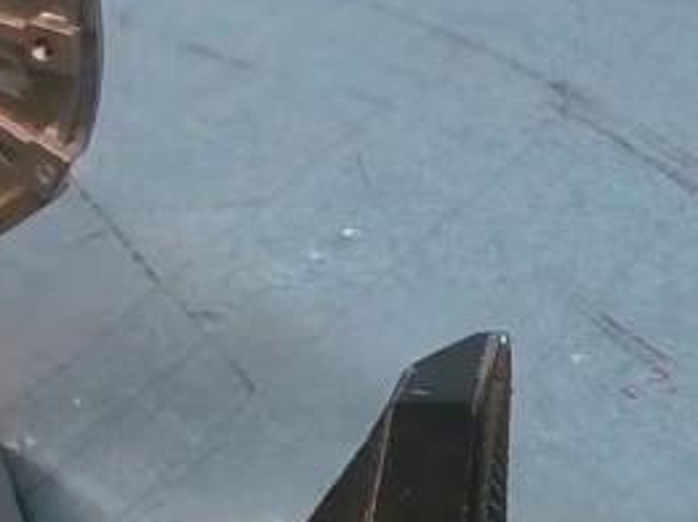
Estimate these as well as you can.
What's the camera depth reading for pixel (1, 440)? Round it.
19cm
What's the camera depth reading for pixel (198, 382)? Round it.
19cm
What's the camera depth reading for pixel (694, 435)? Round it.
16cm
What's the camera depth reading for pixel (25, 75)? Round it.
15cm
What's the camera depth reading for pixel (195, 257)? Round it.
21cm
